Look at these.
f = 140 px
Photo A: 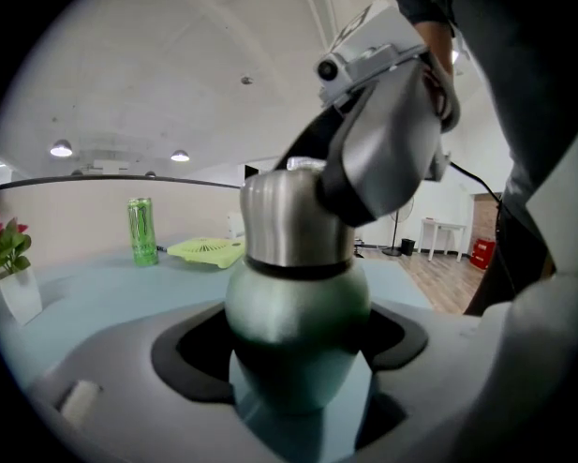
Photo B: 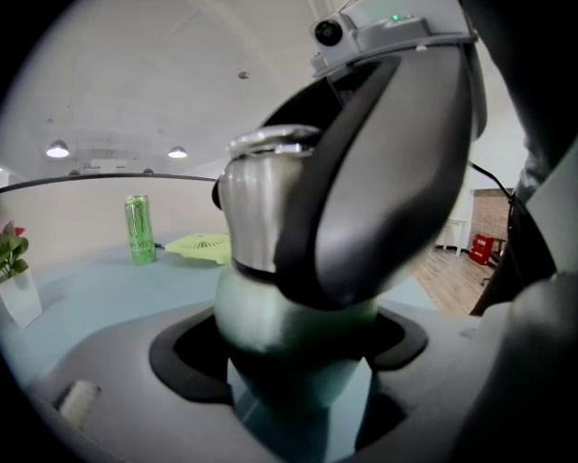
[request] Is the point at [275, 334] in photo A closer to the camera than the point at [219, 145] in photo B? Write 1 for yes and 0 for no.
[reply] 1
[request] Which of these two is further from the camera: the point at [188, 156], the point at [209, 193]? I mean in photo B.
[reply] The point at [188, 156].
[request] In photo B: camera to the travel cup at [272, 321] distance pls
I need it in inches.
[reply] 2.1 inches.
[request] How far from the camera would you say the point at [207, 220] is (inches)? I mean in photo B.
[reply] 28.1 inches.
